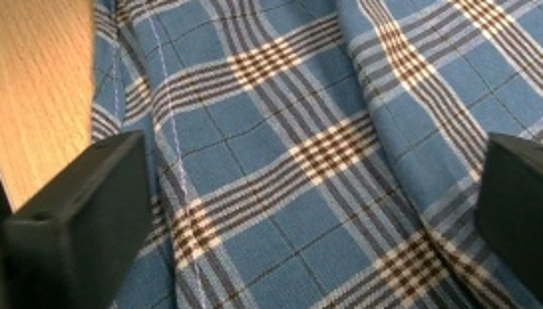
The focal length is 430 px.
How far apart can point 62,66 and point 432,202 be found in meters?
0.11

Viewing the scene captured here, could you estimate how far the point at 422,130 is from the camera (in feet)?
0.37

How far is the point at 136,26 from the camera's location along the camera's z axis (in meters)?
0.13

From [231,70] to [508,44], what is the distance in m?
0.08

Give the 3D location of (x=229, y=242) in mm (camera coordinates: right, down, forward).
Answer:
(-10, 20, 102)

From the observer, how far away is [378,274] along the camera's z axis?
10.0cm

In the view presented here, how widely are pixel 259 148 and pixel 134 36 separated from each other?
5.2cm

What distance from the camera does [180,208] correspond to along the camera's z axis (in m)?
0.10

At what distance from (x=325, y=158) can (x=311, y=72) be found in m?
0.03

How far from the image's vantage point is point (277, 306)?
0.10 m

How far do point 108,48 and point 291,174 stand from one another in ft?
0.21

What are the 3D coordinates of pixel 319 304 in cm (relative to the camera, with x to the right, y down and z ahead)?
(1.1, 3.2, 9.7)

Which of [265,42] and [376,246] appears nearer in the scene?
[376,246]

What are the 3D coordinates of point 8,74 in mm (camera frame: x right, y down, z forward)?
(-74, -22, 120)

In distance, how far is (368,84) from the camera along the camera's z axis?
117mm

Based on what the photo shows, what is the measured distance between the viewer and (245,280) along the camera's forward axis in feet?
0.32

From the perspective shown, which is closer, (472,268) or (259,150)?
(472,268)

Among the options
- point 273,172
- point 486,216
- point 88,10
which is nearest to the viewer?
point 486,216

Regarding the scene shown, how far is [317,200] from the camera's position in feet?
0.35

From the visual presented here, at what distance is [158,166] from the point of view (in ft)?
0.36

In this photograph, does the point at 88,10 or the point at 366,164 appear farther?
the point at 88,10

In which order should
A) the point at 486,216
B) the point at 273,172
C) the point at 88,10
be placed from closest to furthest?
1. the point at 486,216
2. the point at 273,172
3. the point at 88,10
